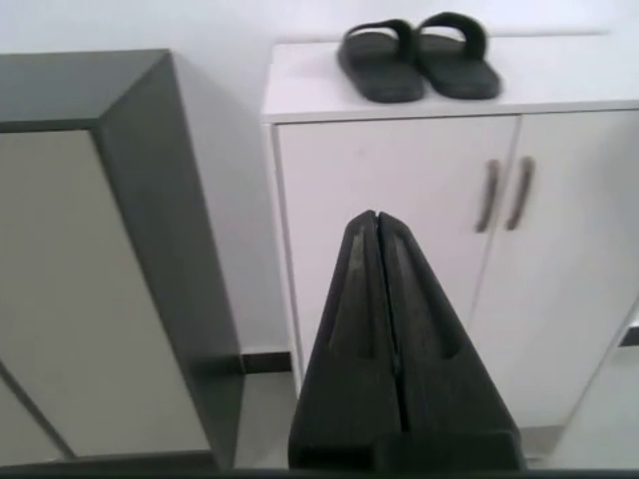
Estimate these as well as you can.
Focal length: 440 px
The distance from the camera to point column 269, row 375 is 101.4 cm.
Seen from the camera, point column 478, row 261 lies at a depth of 50.5 cm.
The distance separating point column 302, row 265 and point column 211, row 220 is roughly 32.6 cm.
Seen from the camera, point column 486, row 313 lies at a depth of 56.6 cm.
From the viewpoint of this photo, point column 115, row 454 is 76.5 cm away.
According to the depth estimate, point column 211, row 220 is 77.7 cm from the camera.
